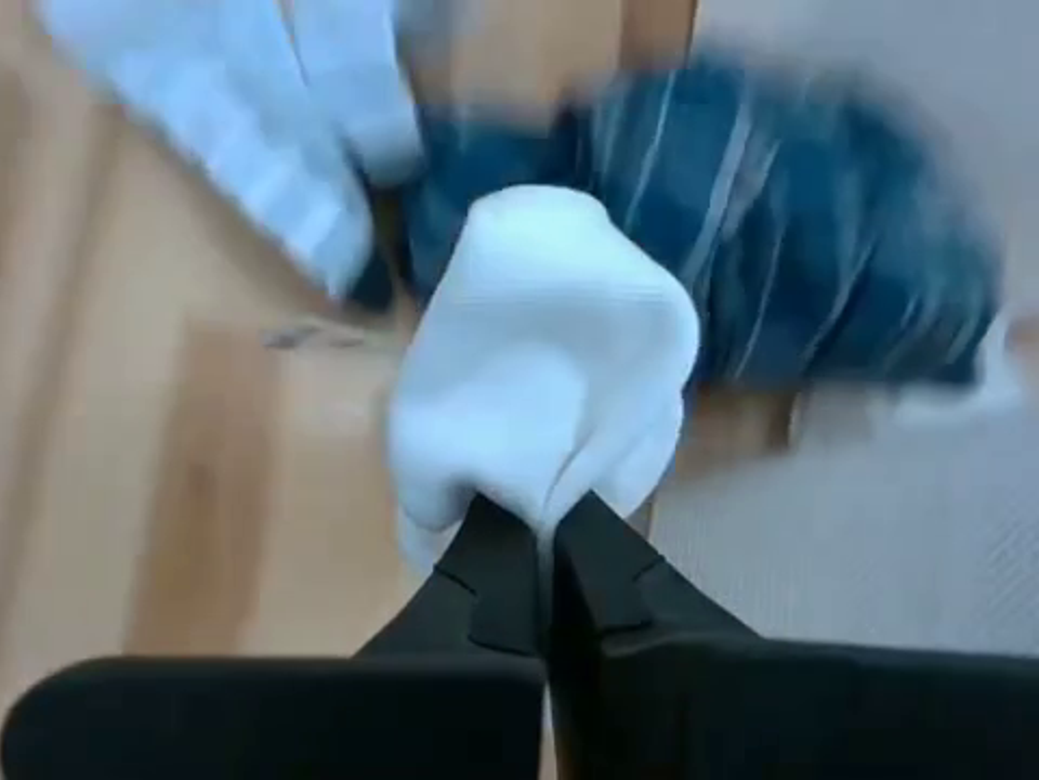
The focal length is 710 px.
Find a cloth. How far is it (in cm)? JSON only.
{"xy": [763, 174], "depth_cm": 22.8}
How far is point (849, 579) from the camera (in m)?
0.21
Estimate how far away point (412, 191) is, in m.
0.26
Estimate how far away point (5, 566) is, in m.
0.22
